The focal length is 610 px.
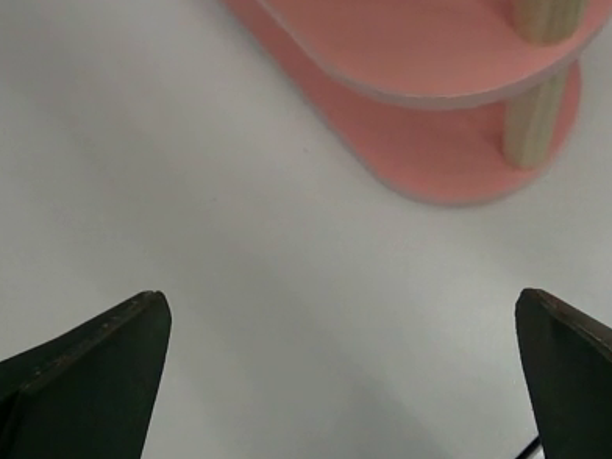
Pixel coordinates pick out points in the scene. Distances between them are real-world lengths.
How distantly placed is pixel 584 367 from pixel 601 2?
0.218 meters

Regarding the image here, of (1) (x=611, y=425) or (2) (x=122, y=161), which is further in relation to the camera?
(2) (x=122, y=161)

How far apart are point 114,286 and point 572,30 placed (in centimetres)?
40.2

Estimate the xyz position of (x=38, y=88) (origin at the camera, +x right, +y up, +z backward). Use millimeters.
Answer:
(-255, 135, -591)

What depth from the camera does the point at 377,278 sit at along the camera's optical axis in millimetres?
459

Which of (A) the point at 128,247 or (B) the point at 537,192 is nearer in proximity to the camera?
(B) the point at 537,192

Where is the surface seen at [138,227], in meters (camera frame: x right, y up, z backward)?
(-0.142, 0.002, -0.526)

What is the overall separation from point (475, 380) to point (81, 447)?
363 millimetres

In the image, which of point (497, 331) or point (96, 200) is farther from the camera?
point (96, 200)

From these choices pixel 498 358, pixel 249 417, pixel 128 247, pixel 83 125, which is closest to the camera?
pixel 498 358

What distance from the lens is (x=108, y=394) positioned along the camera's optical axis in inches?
4.53

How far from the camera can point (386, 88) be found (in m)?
0.284

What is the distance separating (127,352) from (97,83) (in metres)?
0.501

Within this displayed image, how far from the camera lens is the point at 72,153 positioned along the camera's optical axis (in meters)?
0.562

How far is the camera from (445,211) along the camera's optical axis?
0.457 m

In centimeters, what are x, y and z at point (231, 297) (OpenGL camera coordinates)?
(-5.8, -5.4, -48.8)

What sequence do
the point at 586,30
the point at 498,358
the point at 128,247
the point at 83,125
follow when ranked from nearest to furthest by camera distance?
the point at 586,30, the point at 498,358, the point at 128,247, the point at 83,125

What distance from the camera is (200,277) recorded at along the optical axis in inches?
19.66

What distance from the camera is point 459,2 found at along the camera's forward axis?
283mm

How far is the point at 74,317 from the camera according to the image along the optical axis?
52.3 centimetres

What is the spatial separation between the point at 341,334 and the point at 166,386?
0.480ft

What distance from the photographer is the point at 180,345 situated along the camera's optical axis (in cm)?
49.1

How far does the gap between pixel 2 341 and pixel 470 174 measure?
418mm
